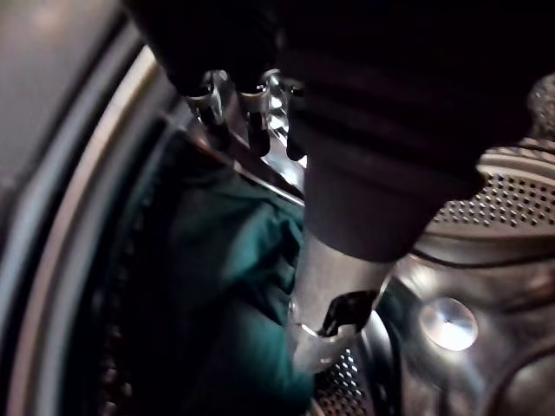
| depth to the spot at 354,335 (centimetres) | 10 |
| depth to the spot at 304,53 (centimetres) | 5 |
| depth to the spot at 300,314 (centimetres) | 10 |
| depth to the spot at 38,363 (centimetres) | 15 |
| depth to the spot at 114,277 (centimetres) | 19 |
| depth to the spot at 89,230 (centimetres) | 17 |
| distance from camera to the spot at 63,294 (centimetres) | 16 |
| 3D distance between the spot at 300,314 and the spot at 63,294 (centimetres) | 16 |
